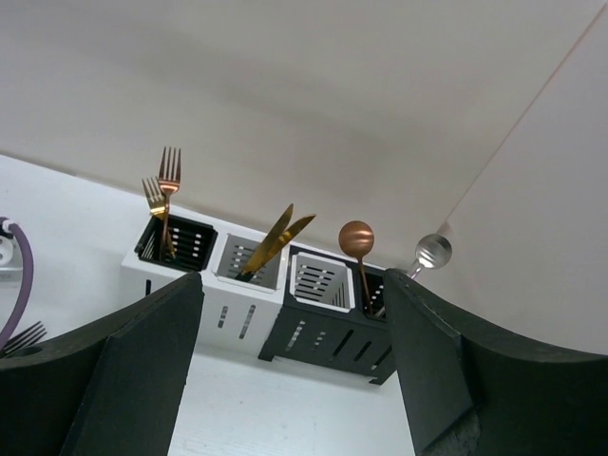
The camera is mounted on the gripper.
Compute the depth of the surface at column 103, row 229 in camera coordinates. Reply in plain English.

Roughly 60.1cm.

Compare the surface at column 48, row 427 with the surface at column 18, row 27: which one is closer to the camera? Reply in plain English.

the surface at column 48, row 427

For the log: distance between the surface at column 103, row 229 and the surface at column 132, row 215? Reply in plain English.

5.7cm or so.

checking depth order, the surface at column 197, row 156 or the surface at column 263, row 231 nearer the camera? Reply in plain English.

Going with the surface at column 197, row 156.

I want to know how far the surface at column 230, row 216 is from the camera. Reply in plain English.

71.0cm from the camera.

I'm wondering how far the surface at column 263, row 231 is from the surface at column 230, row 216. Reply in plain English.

Approximately 7.0cm.

